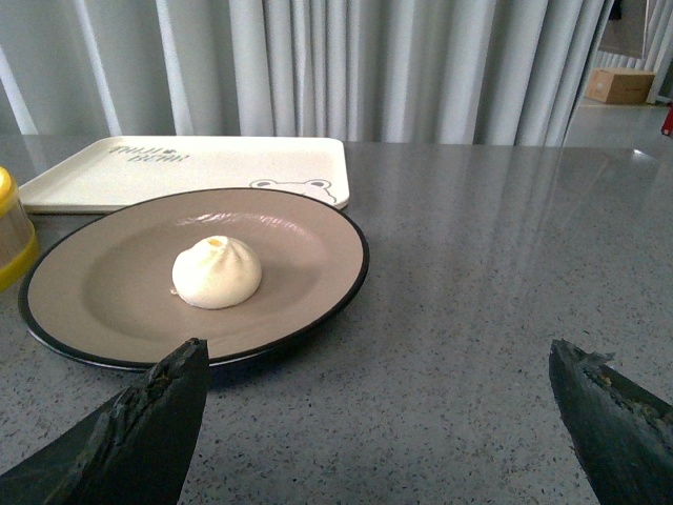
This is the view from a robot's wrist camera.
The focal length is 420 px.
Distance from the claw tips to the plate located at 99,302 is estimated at 0.23 m.
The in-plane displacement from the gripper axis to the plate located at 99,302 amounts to 0.16 m to the left and 0.09 m down.
